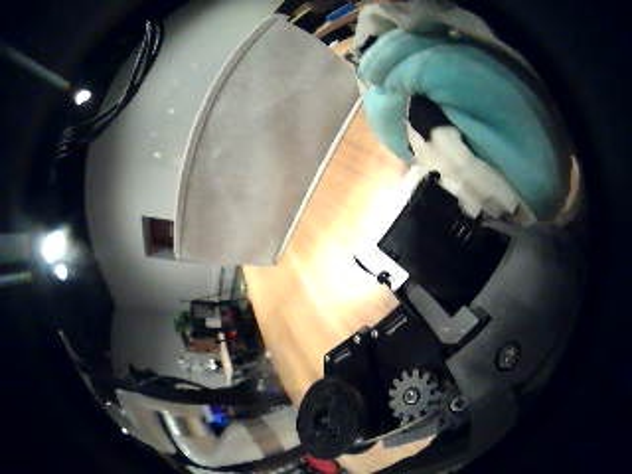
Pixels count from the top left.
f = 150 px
<question>How far does point (x=220, y=281) lie from the point of view of this shot? I need it in centimetres. Round it.</question>
<answer>335 cm</answer>
<question>Which is the more distant of point (x=326, y=131) and point (x=184, y=172)?</question>
<answer>Point (x=326, y=131)</answer>
<question>Say the depth of point (x=297, y=212). I need it in centimetres. Round it.</question>
<answer>22 cm</answer>
<question>What is the distance between the camera and point (x=216, y=160)? I need it in centimetres. Round it.</question>
<answer>13 cm</answer>
